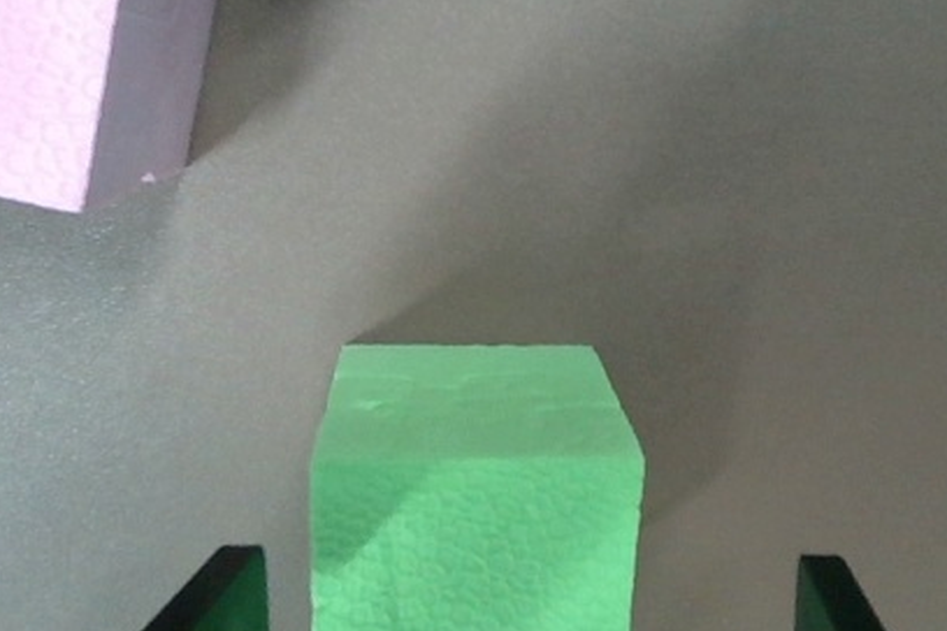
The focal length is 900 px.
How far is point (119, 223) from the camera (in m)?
0.199
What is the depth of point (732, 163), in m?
0.217
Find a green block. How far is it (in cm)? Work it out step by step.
Position in the image: (472, 541)
Edges: (312, 546), (637, 546)
Size in pixels = 637 - 312 = 325 px
Physical size: about 5.6 cm
Depth = focal length * physical size / size in pixels = 900 * 5.6 / 325 = 15.5 cm
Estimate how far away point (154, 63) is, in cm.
15.8
